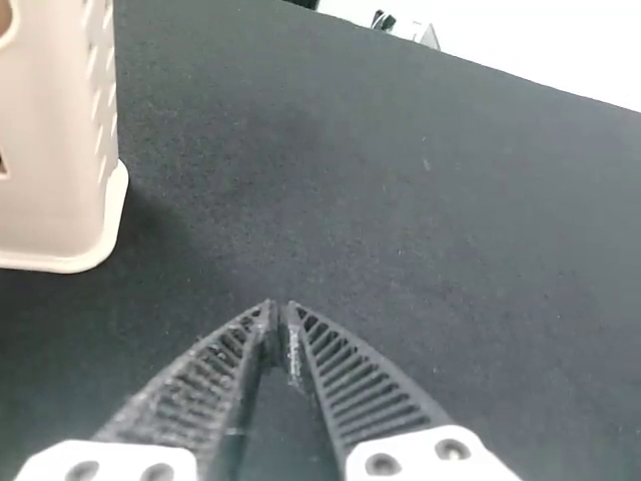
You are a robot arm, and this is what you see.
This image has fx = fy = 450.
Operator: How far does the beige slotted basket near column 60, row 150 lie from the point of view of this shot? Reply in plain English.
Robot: About 149 millimetres.
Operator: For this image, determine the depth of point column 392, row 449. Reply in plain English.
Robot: Roughly 77 millimetres.
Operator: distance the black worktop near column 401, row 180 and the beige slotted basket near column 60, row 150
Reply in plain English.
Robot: Somewhere around 192 millimetres.
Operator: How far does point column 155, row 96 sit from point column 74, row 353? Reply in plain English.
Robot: It comes to 155 millimetres.
